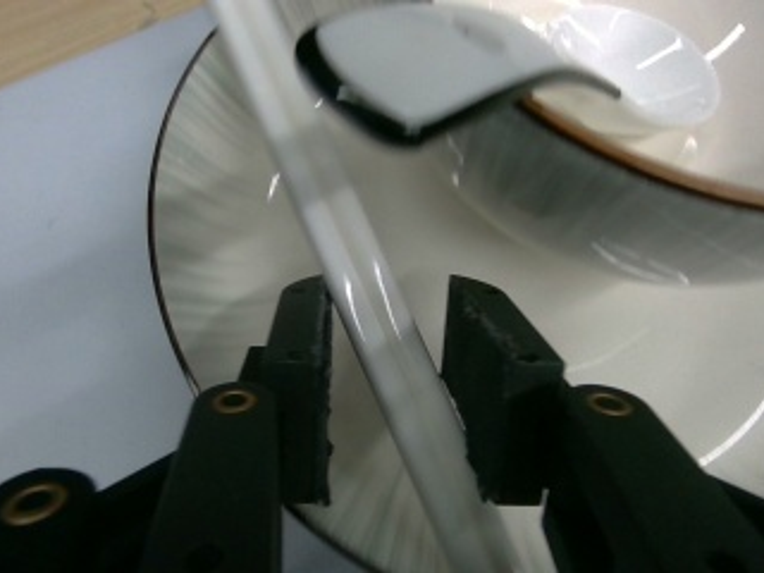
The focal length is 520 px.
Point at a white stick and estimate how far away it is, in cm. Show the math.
Position in the image: (387, 340)
Edge pixels: (332, 297), (389, 272)
Span in the image = sqrt((389 - 332)**2 + (297 - 272)**2) = 62 px
Physical span ~ 1.1 cm
Distance from the camera = focal length * physical span / span in the image = 520 * 1.1 / 62 = 9.2 cm
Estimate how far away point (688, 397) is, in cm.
12.0
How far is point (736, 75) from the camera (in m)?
0.12
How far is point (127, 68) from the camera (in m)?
0.16
